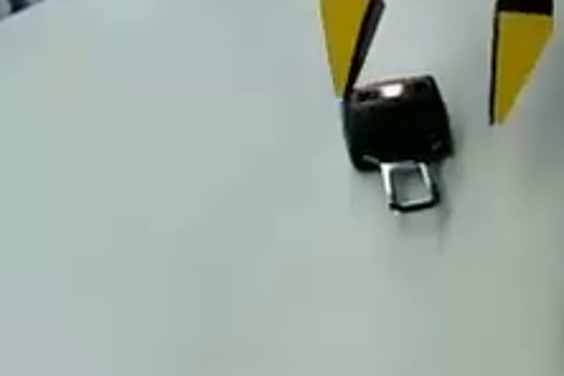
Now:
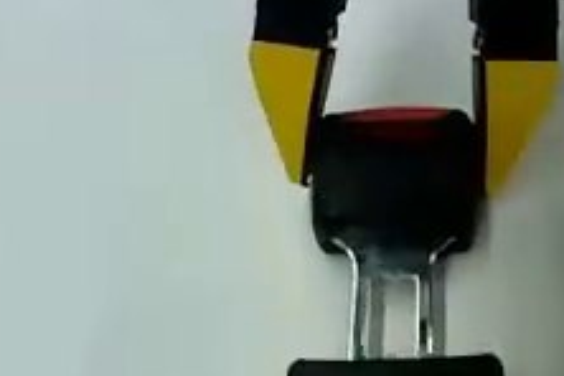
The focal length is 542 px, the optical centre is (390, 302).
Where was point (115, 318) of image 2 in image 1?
[187, 363]
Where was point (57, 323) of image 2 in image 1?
[136, 363]
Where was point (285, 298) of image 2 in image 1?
[330, 354]
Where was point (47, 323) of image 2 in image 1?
[127, 363]
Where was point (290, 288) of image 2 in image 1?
[335, 346]
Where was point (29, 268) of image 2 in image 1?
[111, 314]
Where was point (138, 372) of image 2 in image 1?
out of view
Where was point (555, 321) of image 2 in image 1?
out of view
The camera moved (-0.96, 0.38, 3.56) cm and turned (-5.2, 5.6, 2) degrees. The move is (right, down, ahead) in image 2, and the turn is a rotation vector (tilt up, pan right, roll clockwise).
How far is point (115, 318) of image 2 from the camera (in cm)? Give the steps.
Same point in image 1: (187, 363)
Lens distortion: too large to triangulate
Depth ≈ 16.6 cm
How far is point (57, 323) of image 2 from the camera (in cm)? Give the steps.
Same point in image 1: (136, 363)
Lens distortion: too large to triangulate
Depth ≈ 16.6 cm
